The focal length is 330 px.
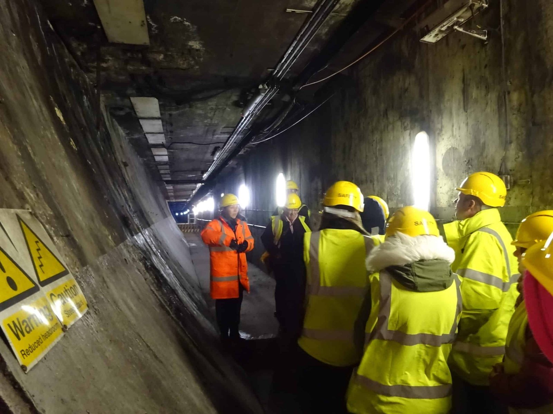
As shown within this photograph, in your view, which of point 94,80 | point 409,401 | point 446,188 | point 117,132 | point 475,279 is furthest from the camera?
point 117,132

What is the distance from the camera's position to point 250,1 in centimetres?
381

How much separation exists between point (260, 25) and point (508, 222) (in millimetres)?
3601

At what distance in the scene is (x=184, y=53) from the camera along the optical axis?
4.84 meters

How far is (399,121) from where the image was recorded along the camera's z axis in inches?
184

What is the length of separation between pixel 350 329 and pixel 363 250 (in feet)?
1.97

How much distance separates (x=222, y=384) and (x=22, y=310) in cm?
218

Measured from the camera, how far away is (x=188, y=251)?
11938 mm

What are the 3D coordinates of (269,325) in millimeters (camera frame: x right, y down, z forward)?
(-118, 1876, 5301)

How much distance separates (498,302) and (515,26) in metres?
2.46

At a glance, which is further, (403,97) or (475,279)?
(403,97)

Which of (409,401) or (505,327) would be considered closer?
(409,401)

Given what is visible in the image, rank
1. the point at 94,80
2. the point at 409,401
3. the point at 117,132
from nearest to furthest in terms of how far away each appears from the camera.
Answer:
the point at 409,401, the point at 94,80, the point at 117,132

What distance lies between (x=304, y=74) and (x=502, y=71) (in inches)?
123

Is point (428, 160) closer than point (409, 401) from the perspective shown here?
No

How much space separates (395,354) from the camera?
6.37ft

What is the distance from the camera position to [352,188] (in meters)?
2.76

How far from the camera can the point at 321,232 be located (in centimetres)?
256

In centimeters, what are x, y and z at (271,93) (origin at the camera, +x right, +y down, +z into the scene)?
(-9, -201, 591)

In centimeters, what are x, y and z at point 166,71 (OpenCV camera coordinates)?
(-175, -215, 531)

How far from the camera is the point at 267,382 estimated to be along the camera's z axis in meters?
4.12

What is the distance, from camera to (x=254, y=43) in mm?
4672

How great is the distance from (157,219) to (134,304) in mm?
6476
